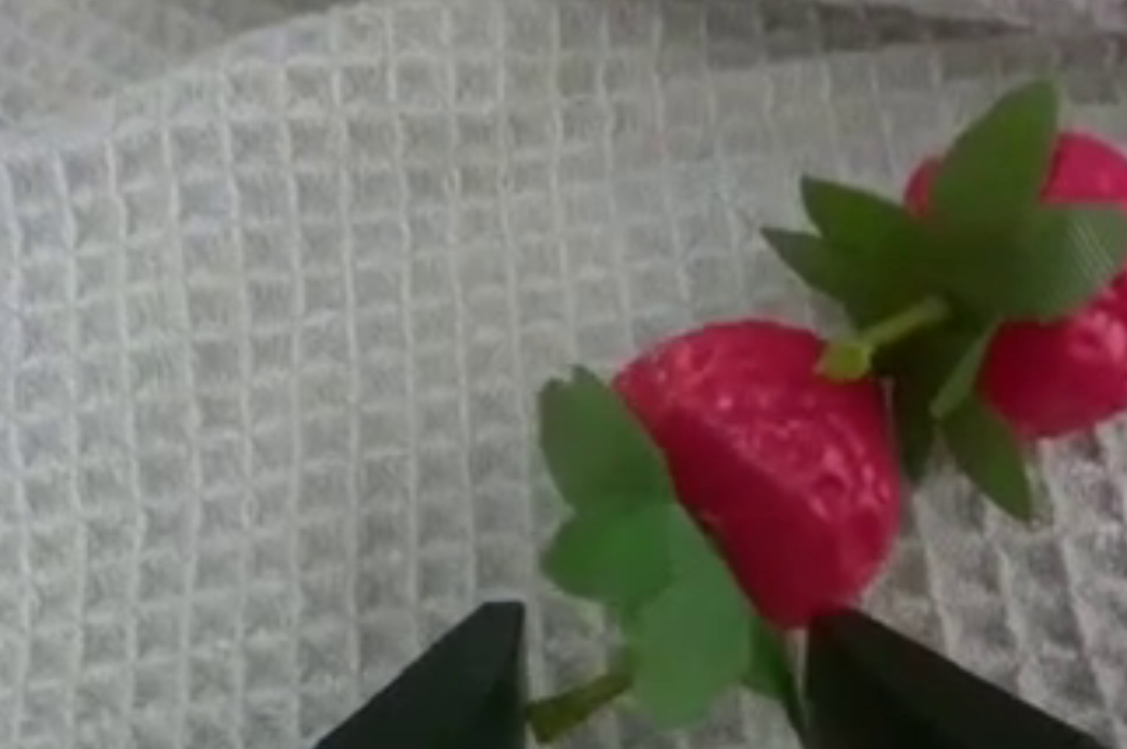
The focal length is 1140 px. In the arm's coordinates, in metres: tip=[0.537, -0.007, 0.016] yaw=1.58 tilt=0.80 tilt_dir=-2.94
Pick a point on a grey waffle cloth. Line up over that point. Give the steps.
Grey waffle cloth: at (1, 358)
Where the gripper would land: (694, 648)
Gap right in the image ≈ -0.086 m
Gap up in the image ≈ 0.042 m
Image right, in the arm's axes = (cos(yaw), sin(yaw)) = (cos(1.58), sin(1.58)) = (-0.009, 1.000)
Image up, in the arm's axes = (-sin(yaw), cos(yaw)) = (-1.000, -0.009)
Move = gap right · image right + gap up · image up = -0.086 · (-0.009, 1.000) + 0.042 · (-1.000, -0.009) = (-0.041, -0.086) m
Target = tip + move = (0.537, -0.007) + (-0.041, -0.086) = (0.496, -0.093) m
Length of the move = √((-0.041)² + (-0.086)²) = 0.095 m
Lined up before the move (within 0.02 m)? 0.095 ≥ 0.02, so no
